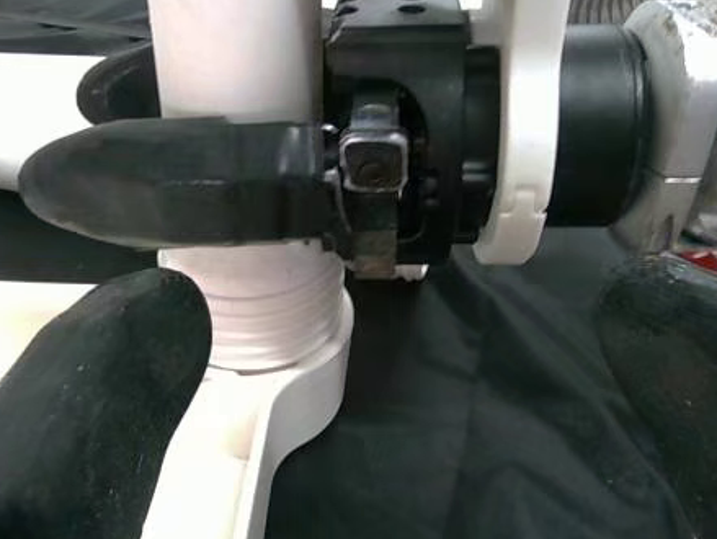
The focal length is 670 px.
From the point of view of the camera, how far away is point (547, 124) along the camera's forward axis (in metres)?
0.124

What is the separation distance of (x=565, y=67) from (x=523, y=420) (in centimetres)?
11.0

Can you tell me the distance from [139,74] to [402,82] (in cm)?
6.8

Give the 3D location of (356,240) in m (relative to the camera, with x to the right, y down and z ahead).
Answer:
(0.000, -0.006, 0.132)

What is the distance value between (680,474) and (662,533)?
0.112 meters

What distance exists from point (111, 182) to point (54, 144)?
0.73 inches

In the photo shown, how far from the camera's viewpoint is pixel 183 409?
0.093m

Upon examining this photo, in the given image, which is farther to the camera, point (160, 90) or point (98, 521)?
point (160, 90)

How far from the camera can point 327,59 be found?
0.442 ft

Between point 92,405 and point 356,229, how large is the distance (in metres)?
0.073

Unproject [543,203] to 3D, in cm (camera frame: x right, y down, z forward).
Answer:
(3.6, -1.3, 13.0)

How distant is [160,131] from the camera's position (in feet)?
0.428

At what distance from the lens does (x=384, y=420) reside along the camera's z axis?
0.659ft

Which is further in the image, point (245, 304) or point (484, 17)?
point (245, 304)

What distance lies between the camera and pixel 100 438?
2.58 inches

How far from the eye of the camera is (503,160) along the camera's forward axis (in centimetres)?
12.7

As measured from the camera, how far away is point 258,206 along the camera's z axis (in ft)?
0.418

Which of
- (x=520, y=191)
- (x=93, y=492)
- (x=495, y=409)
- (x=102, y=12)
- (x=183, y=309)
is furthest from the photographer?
(x=102, y=12)

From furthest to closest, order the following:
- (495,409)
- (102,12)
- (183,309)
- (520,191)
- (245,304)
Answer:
(102,12) > (495,409) > (245,304) > (520,191) > (183,309)

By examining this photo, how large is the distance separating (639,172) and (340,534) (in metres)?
0.114

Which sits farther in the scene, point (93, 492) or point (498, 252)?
point (498, 252)

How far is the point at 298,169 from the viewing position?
12.5 cm

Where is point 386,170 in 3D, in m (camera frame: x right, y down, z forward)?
(0.005, -0.018, 0.121)
